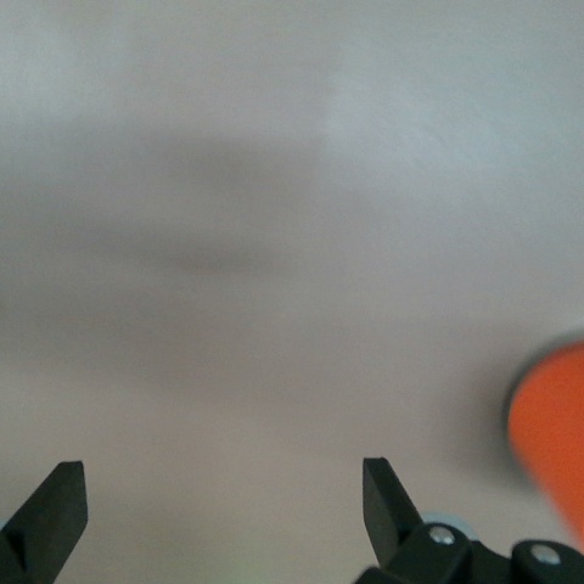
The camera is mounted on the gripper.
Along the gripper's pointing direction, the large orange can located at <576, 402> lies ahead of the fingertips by 24.3 centimetres.
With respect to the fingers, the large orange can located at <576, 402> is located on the right.
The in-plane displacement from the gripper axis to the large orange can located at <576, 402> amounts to 29.8 centimetres right and 6.5 centimetres down.
